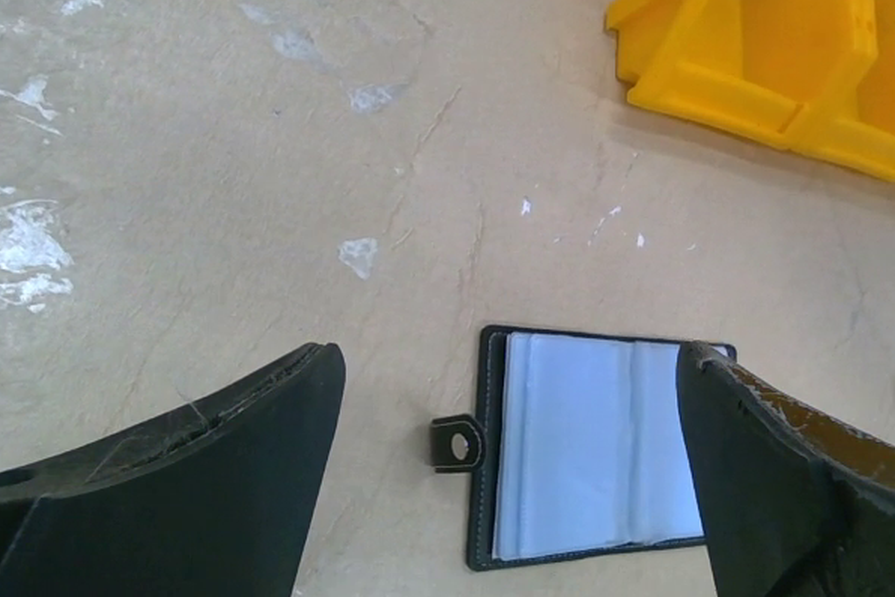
Q1. How far must the arm move sideways so the gripper is aligned with the card holder at column 467, row 436? Reply in plain English.
A1. Approximately 2.0 centimetres left.

Q2. How far is it, along the gripper's heading, from the fingertips to the card holder at column 467, row 436? Reply in plain English.
A2. Still 2.9 centimetres.

